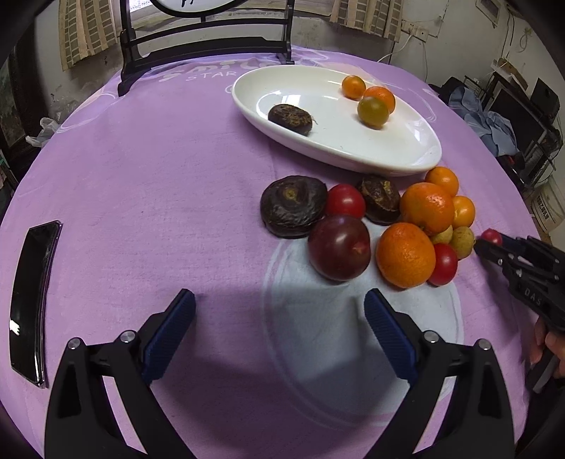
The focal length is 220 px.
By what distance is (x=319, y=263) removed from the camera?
4.55 inches

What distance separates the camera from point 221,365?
101 mm

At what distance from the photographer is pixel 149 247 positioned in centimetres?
13.2

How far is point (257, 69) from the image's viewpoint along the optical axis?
234mm

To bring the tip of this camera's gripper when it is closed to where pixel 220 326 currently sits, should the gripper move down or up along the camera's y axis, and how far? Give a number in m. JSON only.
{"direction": "down", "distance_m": 0.019}

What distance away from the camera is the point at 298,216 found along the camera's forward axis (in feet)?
0.438

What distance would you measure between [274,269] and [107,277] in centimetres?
12.0

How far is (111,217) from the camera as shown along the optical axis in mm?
140

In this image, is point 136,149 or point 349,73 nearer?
point 136,149

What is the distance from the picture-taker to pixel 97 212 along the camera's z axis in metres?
0.141

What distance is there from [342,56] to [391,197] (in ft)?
1.632

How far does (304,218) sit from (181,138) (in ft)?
0.520

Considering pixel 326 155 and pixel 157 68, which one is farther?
pixel 157 68

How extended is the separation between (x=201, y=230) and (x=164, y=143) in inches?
4.75

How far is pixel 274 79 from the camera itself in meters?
0.250

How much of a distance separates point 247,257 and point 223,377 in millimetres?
75

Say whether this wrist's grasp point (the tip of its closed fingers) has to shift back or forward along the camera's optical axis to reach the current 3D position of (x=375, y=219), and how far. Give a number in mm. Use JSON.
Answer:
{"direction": "forward", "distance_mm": 22}

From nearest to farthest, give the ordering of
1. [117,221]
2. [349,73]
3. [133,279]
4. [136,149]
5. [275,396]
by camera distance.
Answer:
[275,396] < [133,279] < [117,221] < [136,149] < [349,73]

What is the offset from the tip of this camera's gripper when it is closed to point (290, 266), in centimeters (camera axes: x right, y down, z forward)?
(0.7, -1.4, 0.5)

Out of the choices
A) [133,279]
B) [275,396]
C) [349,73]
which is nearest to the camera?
[275,396]

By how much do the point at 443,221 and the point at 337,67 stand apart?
403 millimetres

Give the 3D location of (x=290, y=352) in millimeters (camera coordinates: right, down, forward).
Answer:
(6, 67, 108)

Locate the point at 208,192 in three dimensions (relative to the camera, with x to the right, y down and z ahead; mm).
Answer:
(-55, -31, 160)

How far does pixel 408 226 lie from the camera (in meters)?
0.121

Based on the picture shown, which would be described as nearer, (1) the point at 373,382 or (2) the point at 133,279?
(1) the point at 373,382

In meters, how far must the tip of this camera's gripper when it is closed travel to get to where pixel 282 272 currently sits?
0.011

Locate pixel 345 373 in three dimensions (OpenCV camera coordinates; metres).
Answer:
(0.038, 0.081, 0.102)
